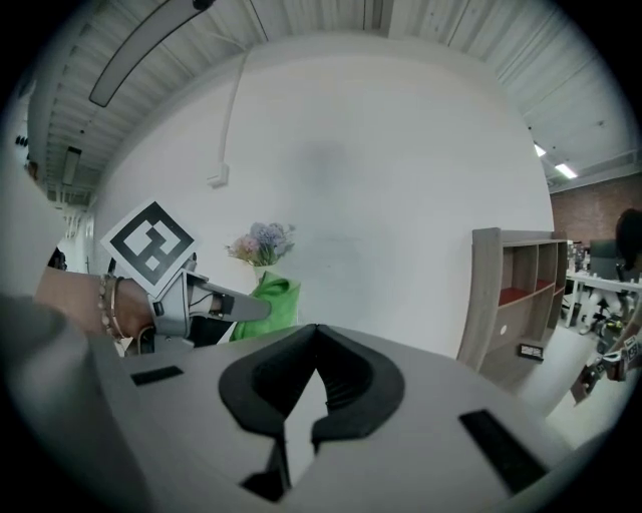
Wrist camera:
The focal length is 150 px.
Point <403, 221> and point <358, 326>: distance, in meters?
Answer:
distance from point <403, 221> to point <358, 326> is roughly 0.397 m
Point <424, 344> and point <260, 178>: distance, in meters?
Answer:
distance from point <424, 344> to point <260, 178> is roughly 0.912 m
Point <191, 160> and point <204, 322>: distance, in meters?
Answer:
distance from point <191, 160> to point <204, 322> is roughly 0.895 m
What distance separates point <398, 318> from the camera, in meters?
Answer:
The distance from the camera to point <398, 318> is 0.481 m.
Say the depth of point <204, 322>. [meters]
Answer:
The distance between the lens and point <204, 322> is 0.127 m.
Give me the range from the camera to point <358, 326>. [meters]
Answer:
Point <358, 326> has a depth from the camera of 0.499 m.
